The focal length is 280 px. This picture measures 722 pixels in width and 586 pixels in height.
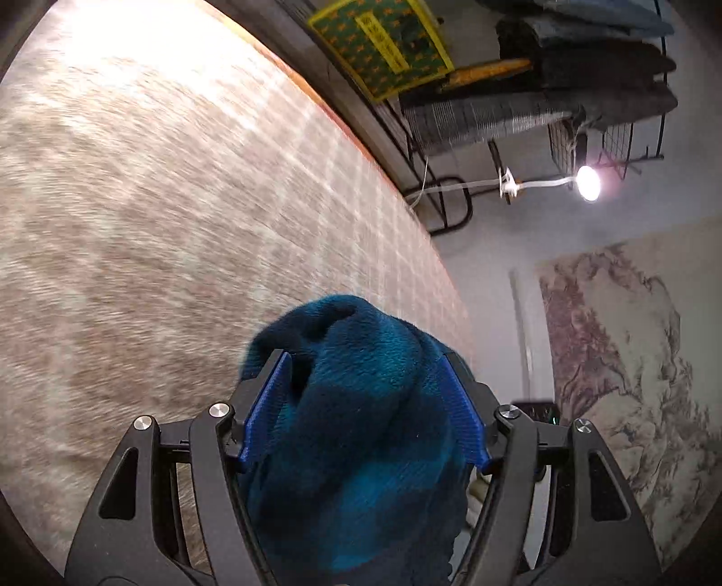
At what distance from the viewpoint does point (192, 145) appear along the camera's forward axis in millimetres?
119

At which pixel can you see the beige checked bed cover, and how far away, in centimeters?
(180,225), 11.0 centimeters

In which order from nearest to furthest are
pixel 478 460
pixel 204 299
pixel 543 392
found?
1. pixel 478 460
2. pixel 204 299
3. pixel 543 392

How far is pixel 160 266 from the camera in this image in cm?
9.9

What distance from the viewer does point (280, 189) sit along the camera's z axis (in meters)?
0.180

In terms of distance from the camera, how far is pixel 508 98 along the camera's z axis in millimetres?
545

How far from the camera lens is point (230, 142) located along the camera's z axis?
14.5cm

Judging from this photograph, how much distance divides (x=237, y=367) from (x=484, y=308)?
4.101 feet

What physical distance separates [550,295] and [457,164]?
2.626 ft

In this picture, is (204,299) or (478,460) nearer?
(478,460)

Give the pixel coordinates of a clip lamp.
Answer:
(589,182)

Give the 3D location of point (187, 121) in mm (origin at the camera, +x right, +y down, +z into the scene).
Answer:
(-102, -97, 115)

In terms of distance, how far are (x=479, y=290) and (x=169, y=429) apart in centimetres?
134.9

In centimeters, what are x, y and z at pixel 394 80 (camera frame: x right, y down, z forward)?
(9.1, -57.4, 60.3)

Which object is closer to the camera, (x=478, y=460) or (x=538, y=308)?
(x=478, y=460)

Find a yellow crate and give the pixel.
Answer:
[384, 40]

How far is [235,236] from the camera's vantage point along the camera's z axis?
14.1cm

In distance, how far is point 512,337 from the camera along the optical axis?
1059mm

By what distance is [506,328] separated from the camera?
42.98 inches

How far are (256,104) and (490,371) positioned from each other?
3.962 feet
